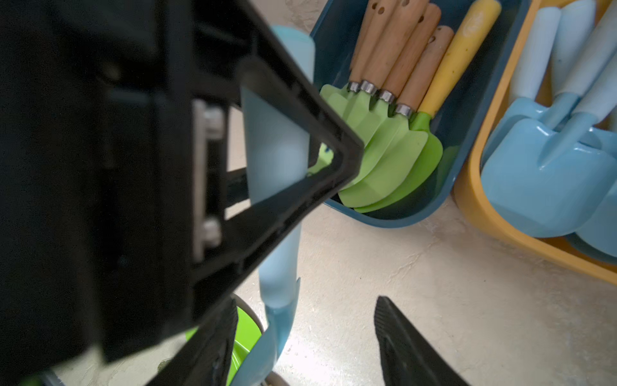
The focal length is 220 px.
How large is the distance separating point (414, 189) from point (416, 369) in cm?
17.7

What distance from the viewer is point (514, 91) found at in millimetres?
203

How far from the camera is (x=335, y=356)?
21.5cm

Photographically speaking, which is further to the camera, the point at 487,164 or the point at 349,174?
the point at 487,164

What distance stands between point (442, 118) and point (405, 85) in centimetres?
5.4

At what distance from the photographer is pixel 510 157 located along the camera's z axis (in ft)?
0.584

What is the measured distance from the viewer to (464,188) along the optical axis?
6.91 inches

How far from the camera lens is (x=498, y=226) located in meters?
0.149

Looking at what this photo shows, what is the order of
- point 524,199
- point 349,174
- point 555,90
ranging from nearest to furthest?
1. point 349,174
2. point 524,199
3. point 555,90

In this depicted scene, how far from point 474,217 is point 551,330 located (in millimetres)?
110

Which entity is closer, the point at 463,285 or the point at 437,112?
the point at 463,285

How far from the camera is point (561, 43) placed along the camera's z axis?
0.645 ft

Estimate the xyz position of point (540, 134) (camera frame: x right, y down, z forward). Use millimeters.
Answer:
(193, -43, 177)

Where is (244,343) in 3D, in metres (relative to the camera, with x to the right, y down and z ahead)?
(-0.066, 0.154, 0.235)

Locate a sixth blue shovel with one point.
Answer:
(278, 267)

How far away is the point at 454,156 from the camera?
17.4 cm

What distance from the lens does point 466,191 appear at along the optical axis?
0.172m

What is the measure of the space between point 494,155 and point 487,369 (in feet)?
0.562
